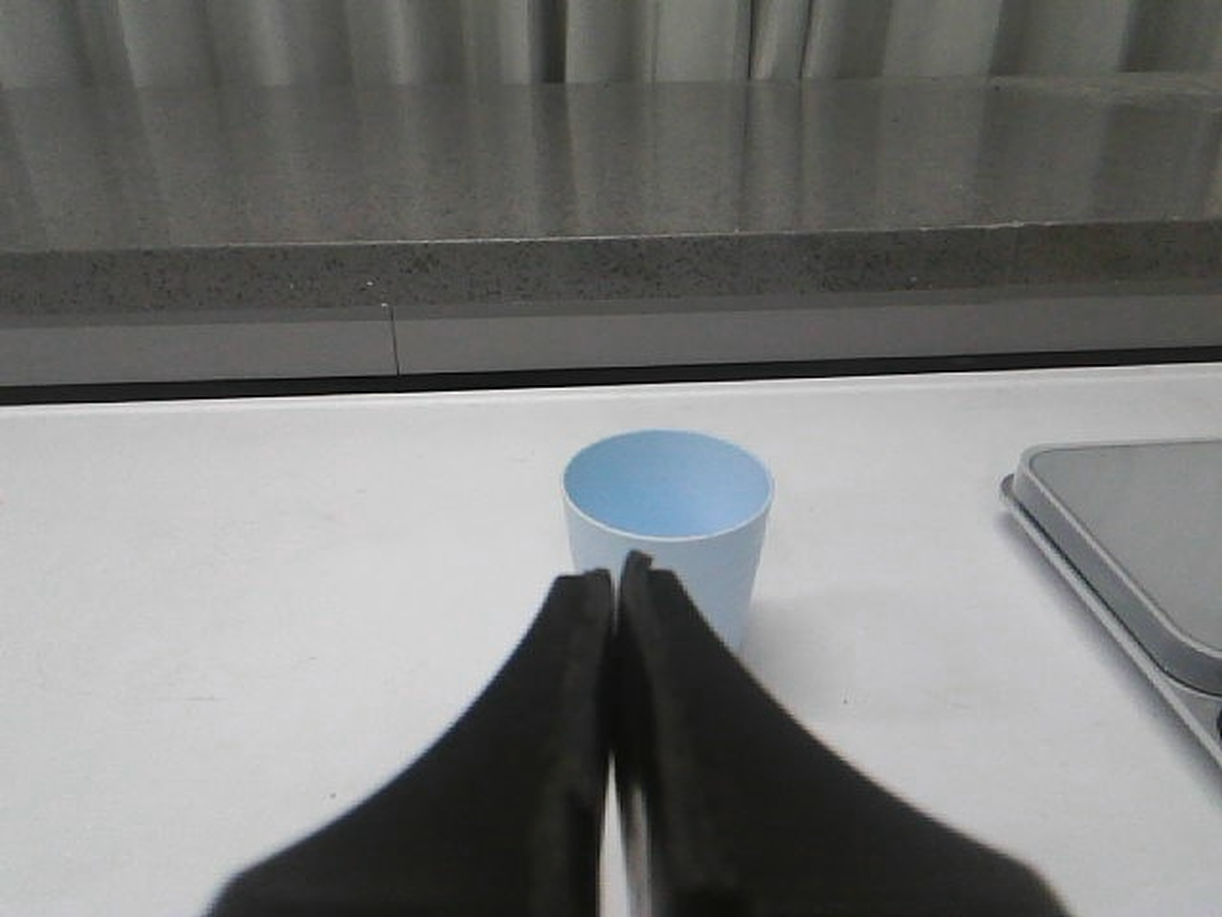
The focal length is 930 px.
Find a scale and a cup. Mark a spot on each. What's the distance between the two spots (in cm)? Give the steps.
Scale: pixel (1121, 514), depth ≈ 39.2 cm
Cup: pixel (680, 497), depth ≈ 37.6 cm
Difference across the image ≈ 18.4 cm
Depth difference = 39.2 - 37.6 = 1.6 cm
Straight-line distance = √(difference across the image² + depth difference²) = √(18.4² + 1.6²) = 18.5 cm
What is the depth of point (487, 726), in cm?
8.2
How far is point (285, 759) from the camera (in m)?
0.327
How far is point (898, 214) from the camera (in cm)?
57.5
